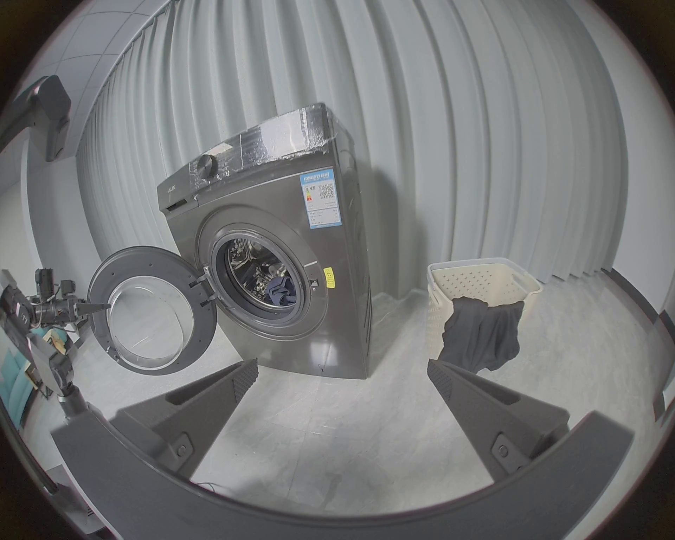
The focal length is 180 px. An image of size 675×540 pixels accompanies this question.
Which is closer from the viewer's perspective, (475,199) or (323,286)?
(323,286)

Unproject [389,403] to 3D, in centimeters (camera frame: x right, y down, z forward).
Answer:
(18.1, 47.2, 54.4)

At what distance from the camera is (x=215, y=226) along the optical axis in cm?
43.4

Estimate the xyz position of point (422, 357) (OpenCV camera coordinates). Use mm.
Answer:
(353, 369, 679)

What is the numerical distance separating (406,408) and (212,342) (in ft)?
3.51

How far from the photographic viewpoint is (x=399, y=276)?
95.3 centimetres

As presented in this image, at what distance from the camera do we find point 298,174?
32.3 centimetres

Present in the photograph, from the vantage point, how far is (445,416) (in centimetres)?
44.6

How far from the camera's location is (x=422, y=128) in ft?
2.13

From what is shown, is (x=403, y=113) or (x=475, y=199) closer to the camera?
(x=403, y=113)

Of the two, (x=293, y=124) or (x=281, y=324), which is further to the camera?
(x=281, y=324)

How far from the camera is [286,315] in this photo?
0.56m

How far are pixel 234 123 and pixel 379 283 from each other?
1.21 meters

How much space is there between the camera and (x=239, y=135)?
11.88 inches

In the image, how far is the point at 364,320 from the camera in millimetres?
557

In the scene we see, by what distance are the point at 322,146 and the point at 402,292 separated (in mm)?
901

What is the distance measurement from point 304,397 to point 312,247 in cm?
58.8

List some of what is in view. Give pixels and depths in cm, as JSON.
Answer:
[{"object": "basket", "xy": [486, 277], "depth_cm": 63.5}]
